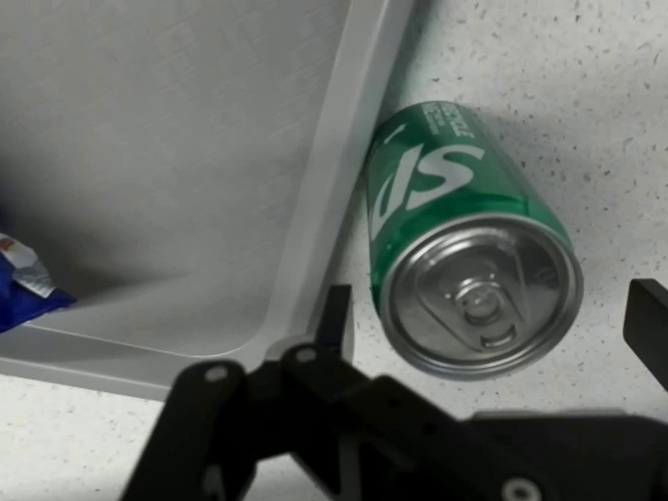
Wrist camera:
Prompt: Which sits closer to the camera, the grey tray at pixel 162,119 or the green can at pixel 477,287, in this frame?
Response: the green can

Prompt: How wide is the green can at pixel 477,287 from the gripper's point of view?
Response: 49 mm

